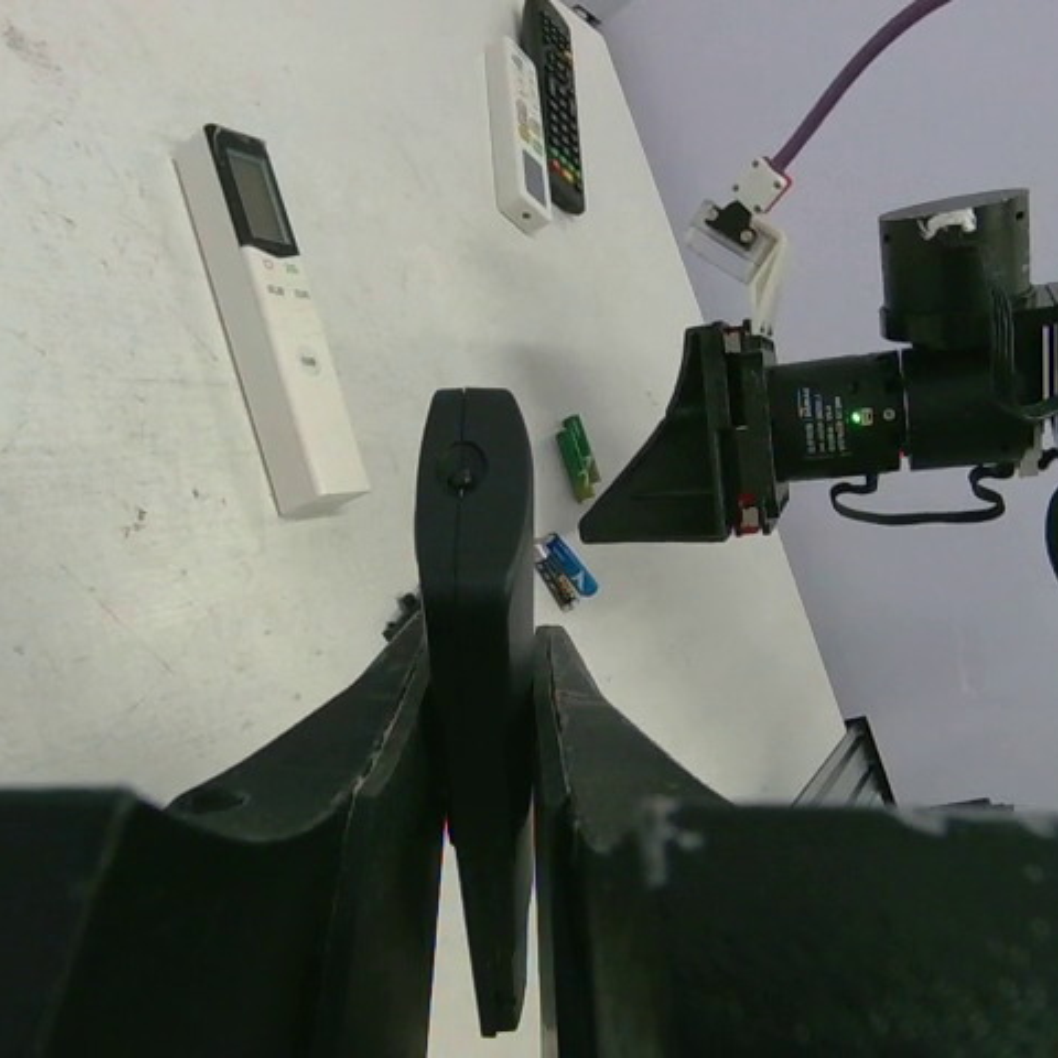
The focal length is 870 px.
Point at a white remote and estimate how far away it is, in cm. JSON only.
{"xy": [252, 254], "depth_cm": 32.4}
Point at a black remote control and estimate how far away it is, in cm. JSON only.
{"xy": [547, 38], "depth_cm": 64.4}
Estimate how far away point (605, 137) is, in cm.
74.8
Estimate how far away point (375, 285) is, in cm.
42.1
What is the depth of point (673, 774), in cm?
8.3
